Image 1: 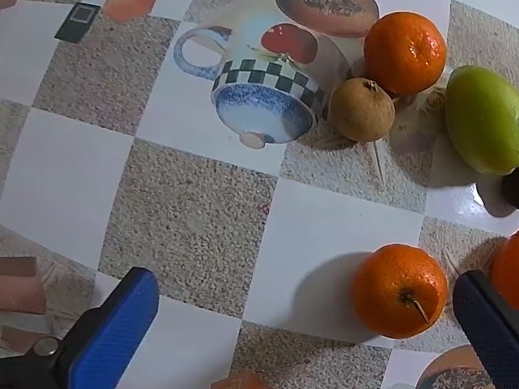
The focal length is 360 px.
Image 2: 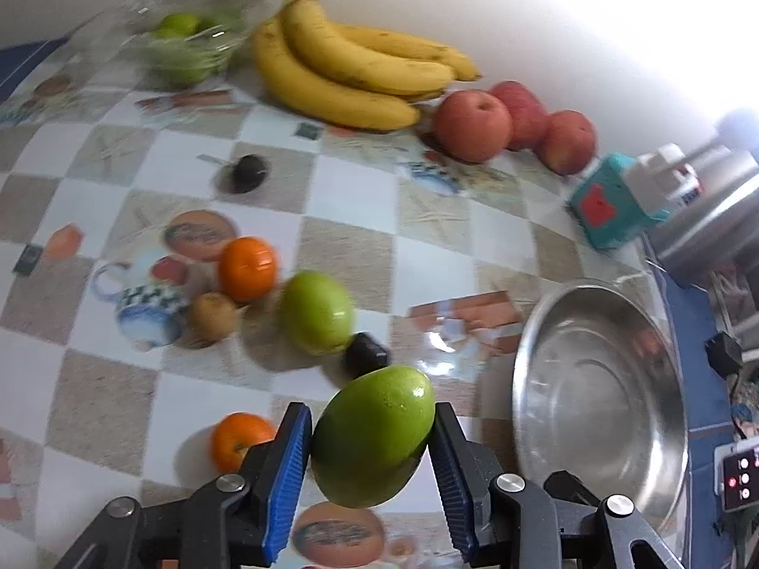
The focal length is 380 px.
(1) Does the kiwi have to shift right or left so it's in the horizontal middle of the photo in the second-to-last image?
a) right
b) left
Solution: b)
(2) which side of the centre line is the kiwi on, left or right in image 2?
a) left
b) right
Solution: a)
